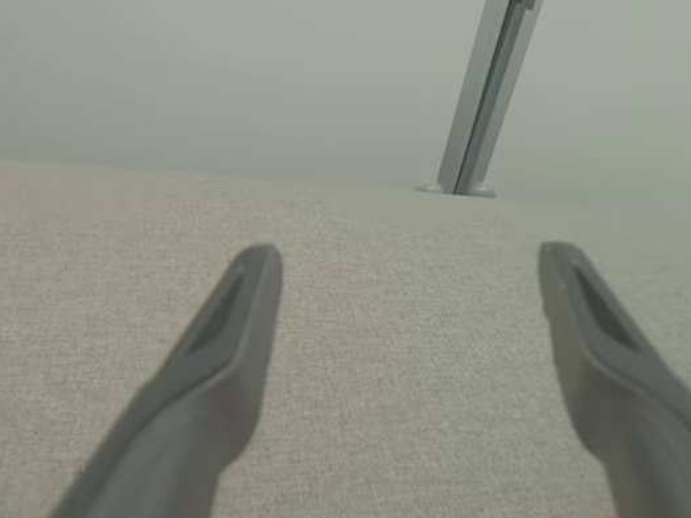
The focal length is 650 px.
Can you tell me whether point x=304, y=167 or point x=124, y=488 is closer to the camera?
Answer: Point x=124, y=488.
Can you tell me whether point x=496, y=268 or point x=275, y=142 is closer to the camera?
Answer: Point x=496, y=268.
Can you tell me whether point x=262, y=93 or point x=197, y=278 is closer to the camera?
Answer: Point x=197, y=278.
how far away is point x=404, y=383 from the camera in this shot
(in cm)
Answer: ~29.6 cm.
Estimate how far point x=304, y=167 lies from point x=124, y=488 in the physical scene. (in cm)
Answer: ~70.6 cm.
